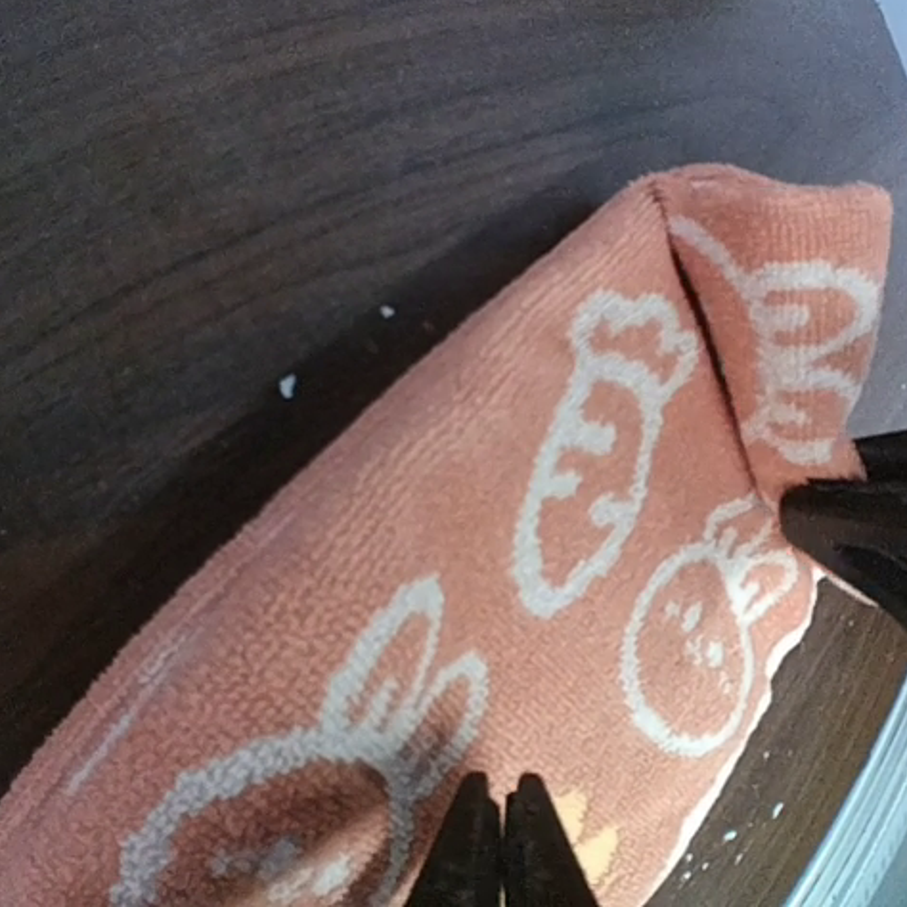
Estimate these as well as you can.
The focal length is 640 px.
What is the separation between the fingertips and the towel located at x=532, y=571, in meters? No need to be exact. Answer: 0.04m.
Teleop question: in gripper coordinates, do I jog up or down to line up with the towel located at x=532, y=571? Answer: Up.
